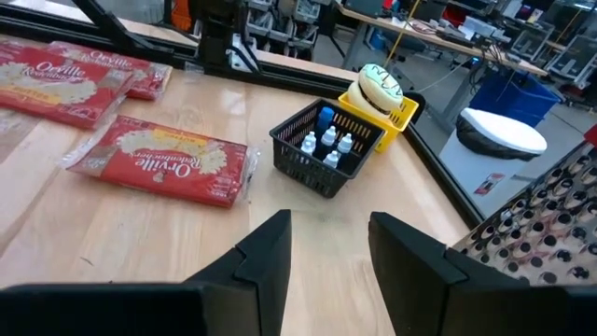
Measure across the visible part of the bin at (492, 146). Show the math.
Real size ≈ 40.4 cm
Edges: (456, 127), (513, 174)
Size in the image = sqrt((513 - 456)^2 + (174 - 127)^2) = 74 px
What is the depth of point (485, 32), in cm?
243.1
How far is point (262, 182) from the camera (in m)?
0.363
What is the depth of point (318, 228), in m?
0.332
